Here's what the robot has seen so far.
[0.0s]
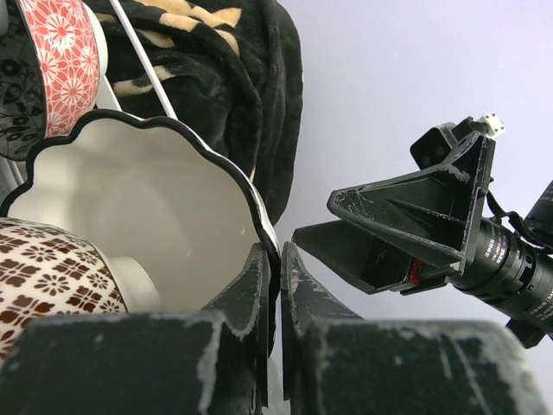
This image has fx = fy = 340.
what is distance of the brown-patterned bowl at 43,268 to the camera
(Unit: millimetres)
88 mm

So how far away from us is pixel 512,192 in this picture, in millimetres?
562 mm

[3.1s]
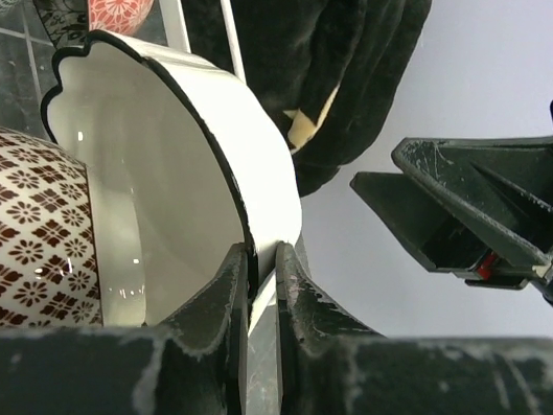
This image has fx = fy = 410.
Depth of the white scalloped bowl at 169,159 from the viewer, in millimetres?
167 mm

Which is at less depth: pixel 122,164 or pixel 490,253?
pixel 122,164

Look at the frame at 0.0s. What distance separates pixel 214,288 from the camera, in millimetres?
158 mm

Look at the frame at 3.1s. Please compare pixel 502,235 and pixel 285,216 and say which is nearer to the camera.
pixel 285,216

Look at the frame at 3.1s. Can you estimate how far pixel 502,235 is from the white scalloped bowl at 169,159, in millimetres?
149 mm

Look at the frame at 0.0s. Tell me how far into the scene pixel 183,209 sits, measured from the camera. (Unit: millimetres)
165 mm

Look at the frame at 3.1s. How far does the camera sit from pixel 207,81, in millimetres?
132 mm

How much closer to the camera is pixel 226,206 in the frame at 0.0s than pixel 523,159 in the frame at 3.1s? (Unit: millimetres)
40 mm

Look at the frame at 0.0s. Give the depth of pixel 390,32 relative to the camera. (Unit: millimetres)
580 mm

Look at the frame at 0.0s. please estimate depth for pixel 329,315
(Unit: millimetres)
74 mm

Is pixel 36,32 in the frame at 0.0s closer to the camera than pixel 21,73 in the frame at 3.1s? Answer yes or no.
yes

